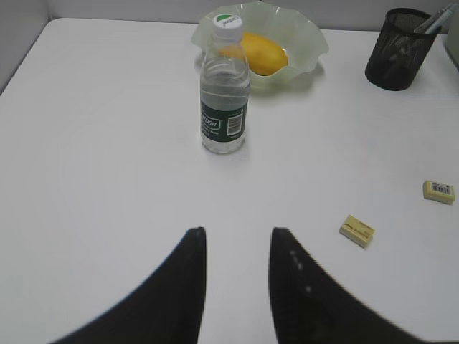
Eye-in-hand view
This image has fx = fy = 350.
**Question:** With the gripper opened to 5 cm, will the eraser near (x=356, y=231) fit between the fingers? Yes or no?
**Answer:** yes

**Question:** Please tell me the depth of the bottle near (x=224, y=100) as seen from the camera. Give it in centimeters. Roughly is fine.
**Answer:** 40 cm

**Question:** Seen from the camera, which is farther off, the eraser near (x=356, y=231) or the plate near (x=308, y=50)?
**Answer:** the plate

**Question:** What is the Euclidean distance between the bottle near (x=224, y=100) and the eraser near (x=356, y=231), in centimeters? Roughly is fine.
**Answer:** 21 cm

